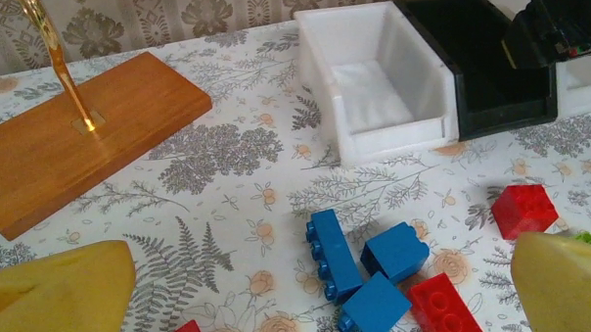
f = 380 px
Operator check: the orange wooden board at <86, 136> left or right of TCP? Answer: left
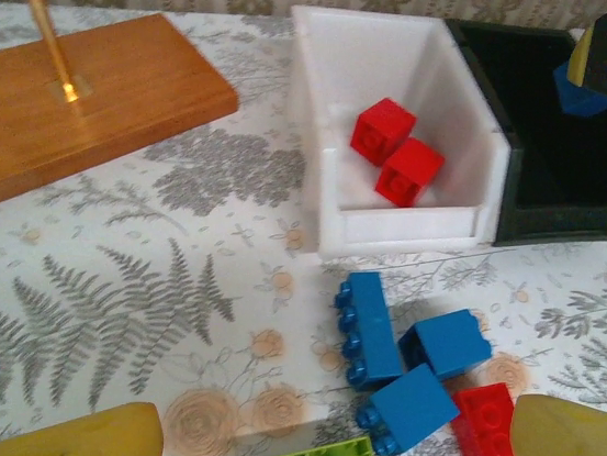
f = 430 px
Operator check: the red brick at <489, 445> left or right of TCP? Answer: right
